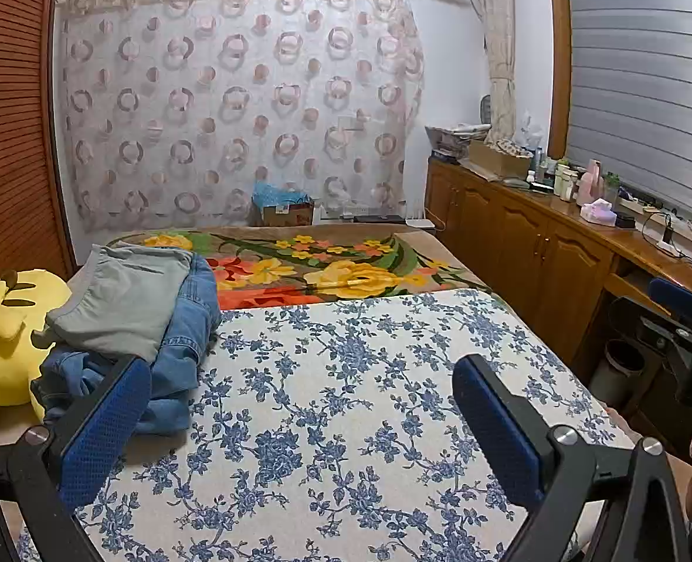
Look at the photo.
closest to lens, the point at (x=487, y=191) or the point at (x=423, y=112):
The point at (x=487, y=191).
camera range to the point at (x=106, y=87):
154 cm.
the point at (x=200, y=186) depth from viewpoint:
199 cm.
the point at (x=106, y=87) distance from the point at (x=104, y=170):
52 cm.
